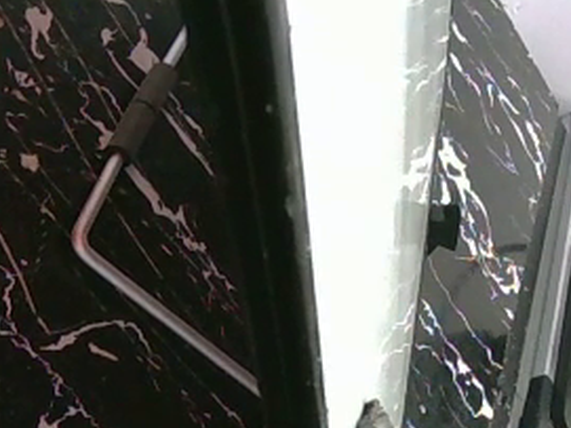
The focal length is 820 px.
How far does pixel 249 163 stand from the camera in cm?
6.5

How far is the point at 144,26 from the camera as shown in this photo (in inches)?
13.45

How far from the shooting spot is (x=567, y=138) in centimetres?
75.5

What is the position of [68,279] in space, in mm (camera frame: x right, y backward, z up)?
(-69, -265, -21)

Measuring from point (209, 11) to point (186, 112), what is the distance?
28.5 cm

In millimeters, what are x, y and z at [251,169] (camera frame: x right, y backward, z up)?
(-3, -65, 3)

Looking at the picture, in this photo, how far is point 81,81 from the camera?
0.995 feet

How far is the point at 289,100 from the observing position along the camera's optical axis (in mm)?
64

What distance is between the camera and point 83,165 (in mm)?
288

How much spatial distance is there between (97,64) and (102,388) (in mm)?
123

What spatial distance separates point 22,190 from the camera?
266 mm

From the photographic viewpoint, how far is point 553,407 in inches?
19.23

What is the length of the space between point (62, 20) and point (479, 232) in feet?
0.97

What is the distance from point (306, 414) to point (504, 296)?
1.460 ft
